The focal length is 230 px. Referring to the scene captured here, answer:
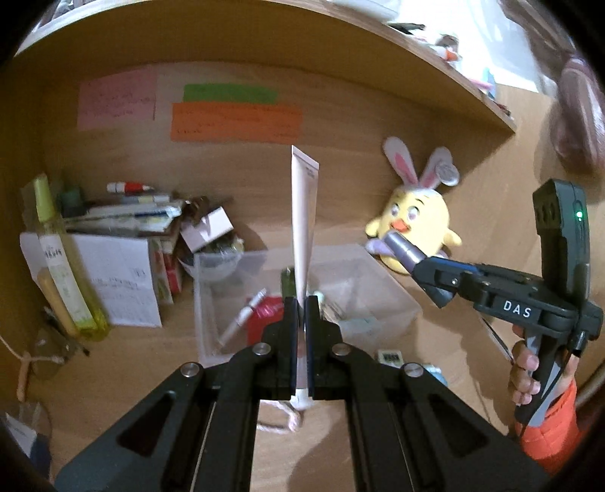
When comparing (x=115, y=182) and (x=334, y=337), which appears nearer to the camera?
(x=334, y=337)

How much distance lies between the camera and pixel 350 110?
14.34 inches

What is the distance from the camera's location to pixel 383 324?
0.238m

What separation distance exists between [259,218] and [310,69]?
10.86 inches

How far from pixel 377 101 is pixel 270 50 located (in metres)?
0.241

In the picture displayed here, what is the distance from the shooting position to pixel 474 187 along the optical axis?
362 millimetres

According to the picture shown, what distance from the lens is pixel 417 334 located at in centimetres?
31.4

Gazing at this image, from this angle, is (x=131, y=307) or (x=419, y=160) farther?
(x=419, y=160)

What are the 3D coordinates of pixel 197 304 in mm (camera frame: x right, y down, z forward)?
(-107, 60, 213)

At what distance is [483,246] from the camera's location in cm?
35.7

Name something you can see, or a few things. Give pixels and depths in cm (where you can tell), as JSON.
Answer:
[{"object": "white pen", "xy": [246, 316], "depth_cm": 28.2}, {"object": "yellow-green bottle", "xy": [64, 265]}, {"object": "pale pink tube", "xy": [303, 212]}, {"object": "clear plastic bin", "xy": [393, 291]}]

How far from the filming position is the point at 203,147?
1.032 ft

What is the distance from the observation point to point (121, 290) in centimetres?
22.0

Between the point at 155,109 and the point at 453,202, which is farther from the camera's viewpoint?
the point at 453,202

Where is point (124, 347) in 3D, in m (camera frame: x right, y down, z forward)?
(-0.228, 0.131, 0.211)

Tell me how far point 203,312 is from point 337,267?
23.3 cm

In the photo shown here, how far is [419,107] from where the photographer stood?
399 millimetres

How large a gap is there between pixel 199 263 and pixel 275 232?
186 mm
